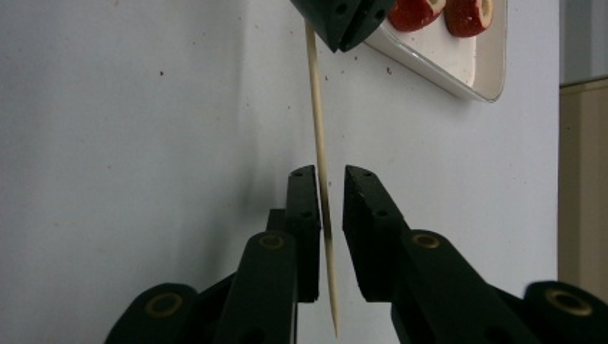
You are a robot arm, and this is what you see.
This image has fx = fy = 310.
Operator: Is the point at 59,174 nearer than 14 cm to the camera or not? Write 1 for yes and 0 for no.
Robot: 1
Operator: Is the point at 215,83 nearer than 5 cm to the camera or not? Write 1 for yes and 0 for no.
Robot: 0
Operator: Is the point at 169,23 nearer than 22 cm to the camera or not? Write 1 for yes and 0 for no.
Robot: 1
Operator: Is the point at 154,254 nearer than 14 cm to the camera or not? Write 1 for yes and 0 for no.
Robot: 1
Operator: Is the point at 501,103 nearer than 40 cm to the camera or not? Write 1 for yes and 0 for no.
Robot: 1
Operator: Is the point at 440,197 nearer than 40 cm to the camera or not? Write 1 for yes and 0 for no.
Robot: 1
